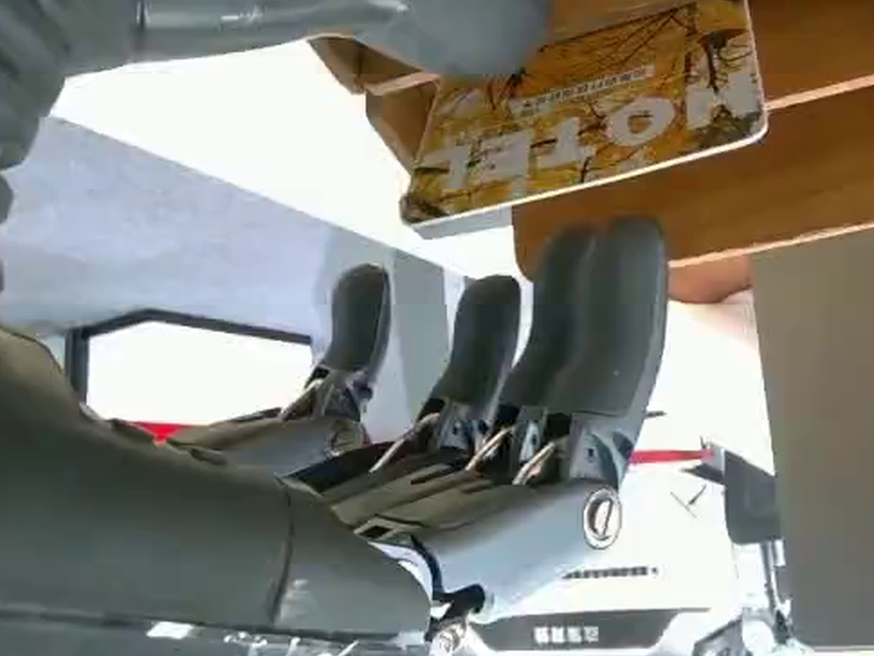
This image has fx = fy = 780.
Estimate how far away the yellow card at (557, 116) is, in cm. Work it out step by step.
Physical size ≈ 5.6 cm
Edge pixels: (411, 157), (756, 63)
Apparent size = sqrt((756 - 411)^2 + (157 - 63)^2) = 358 px
Distance = focal length * physical size / apparent size = 780 * 5.6 / 358 = 12.2 cm
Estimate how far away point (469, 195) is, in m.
0.12
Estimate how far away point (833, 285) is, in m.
0.32
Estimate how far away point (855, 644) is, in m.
0.26
